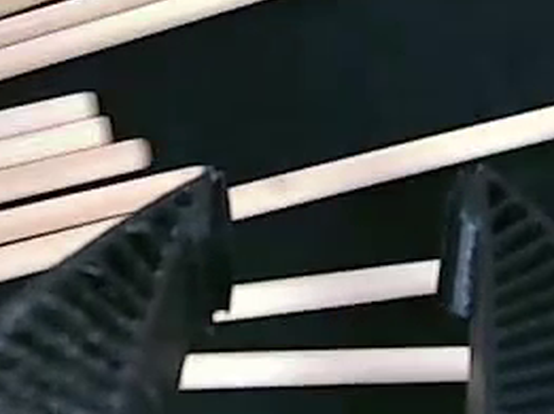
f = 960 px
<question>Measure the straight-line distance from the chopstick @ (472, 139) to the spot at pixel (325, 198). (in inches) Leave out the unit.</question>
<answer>1.1</answer>
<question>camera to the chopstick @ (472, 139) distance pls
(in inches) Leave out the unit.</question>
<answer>6.7</answer>
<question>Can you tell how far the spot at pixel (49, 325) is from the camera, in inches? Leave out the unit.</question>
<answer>4.2</answer>
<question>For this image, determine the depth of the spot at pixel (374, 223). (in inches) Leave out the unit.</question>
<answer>6.7</answer>
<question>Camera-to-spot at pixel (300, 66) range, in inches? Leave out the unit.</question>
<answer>7.0</answer>
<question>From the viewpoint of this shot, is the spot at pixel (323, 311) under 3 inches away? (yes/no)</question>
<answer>no</answer>
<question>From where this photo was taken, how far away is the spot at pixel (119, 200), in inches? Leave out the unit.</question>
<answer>6.6</answer>
